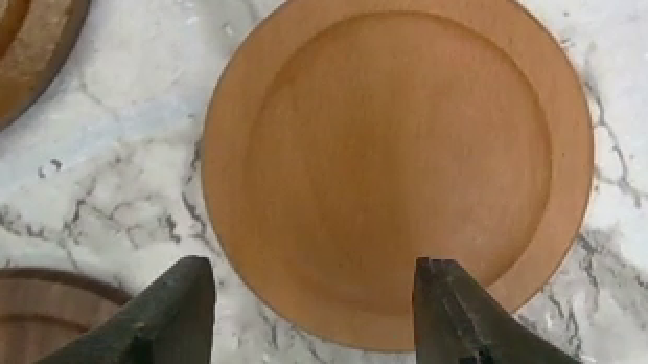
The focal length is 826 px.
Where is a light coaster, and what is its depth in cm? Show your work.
Position in the image: (396, 154)
Opposite edges: (209, 223), (581, 85)
Size in pixels = √((581 − 209)² + (223 − 85)²) = 397 px
Physical size ≈ 9.0 cm
Depth = focal length × physical size / size in pixels = 826 × 9.0 / 397 = 18.7 cm
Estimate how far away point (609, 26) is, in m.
0.188
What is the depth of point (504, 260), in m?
0.193
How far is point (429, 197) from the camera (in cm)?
19.0
